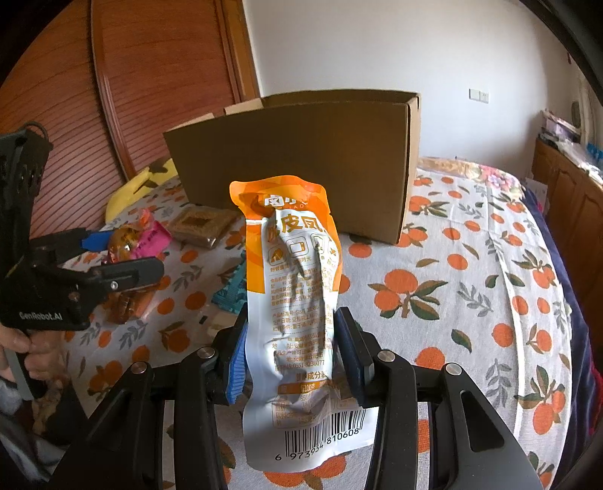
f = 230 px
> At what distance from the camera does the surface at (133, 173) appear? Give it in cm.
67.6
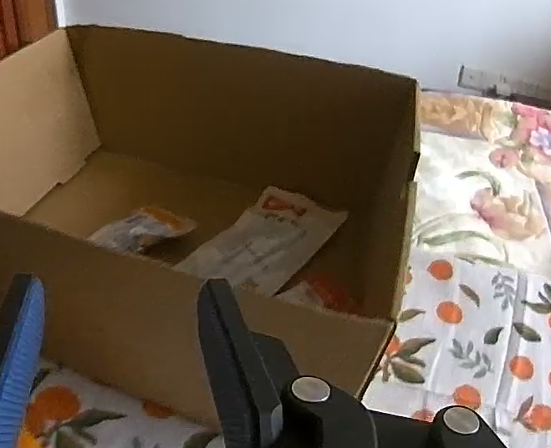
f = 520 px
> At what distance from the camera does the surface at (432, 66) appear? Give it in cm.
194.1
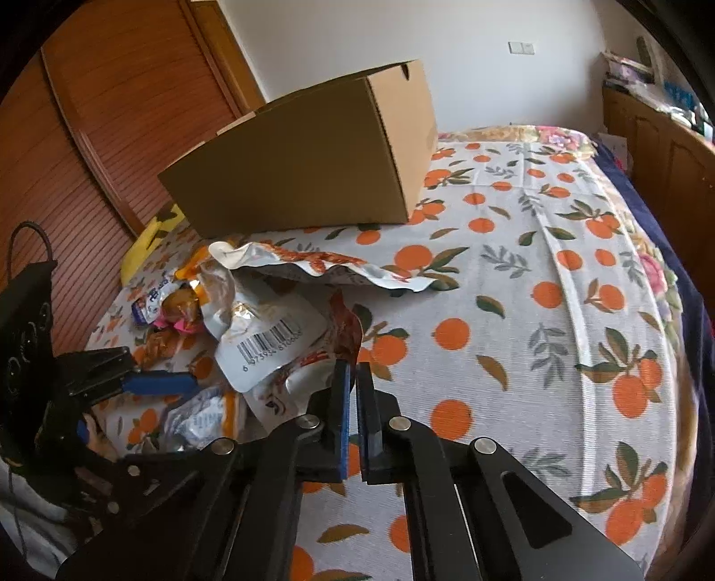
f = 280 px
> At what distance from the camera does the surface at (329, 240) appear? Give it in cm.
24.1
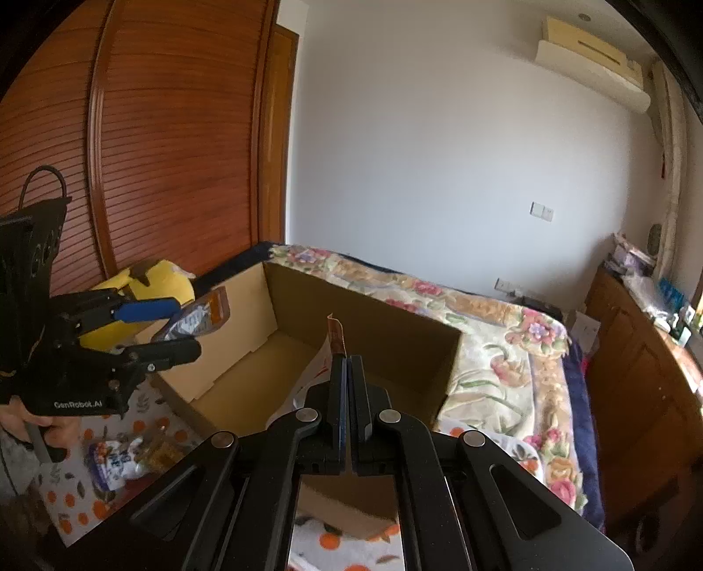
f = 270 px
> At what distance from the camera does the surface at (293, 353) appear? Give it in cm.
41.3
